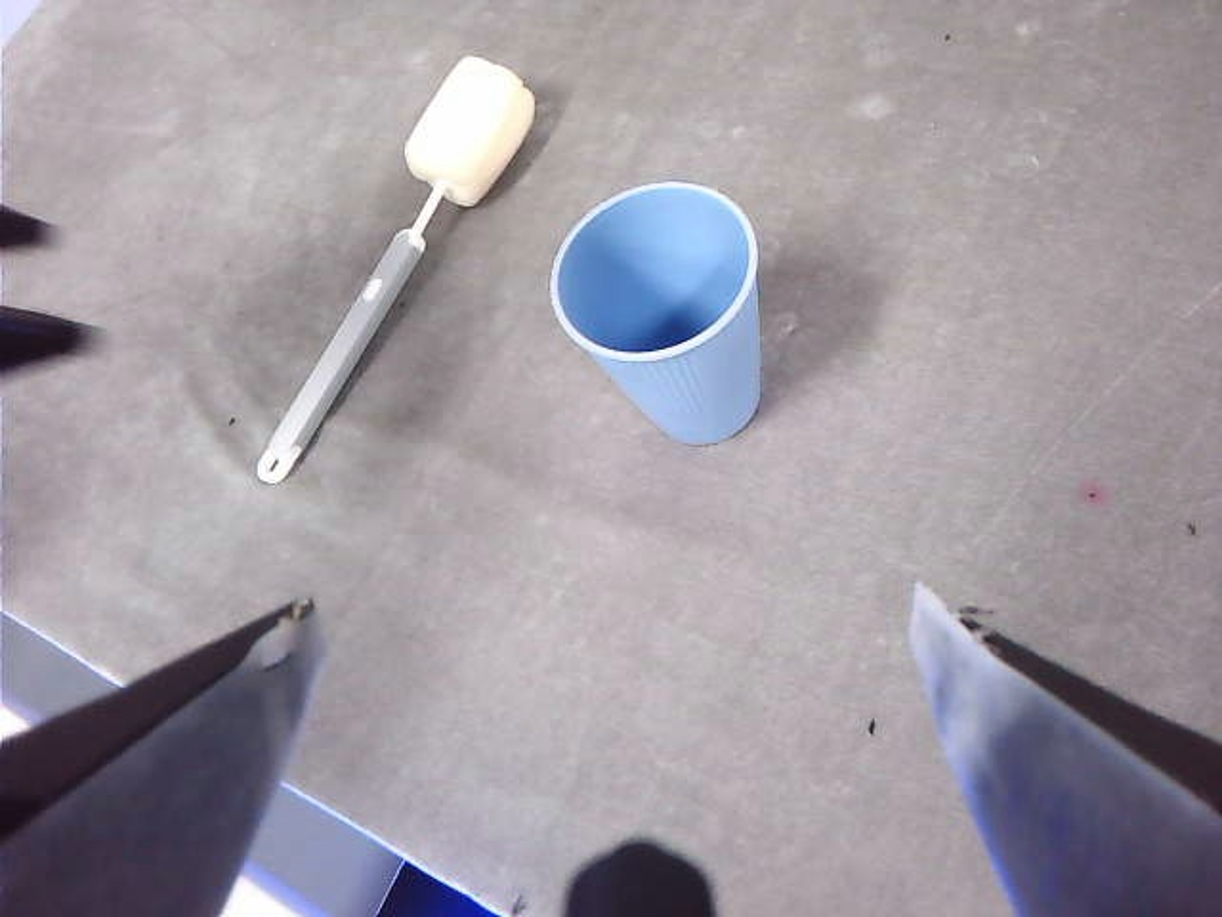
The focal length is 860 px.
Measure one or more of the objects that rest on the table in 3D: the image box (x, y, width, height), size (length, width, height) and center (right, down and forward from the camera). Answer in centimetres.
1. blue plastic cup: [552, 181, 208, 264], [8.1, 7.9, 11.4], [3.1, -5.1, 38.0] cm
2. sponge bottle brush: [256, 57, 279, 426], [26.7, 4.7, 5.0], [-13.3, -11.1, 49.7] cm

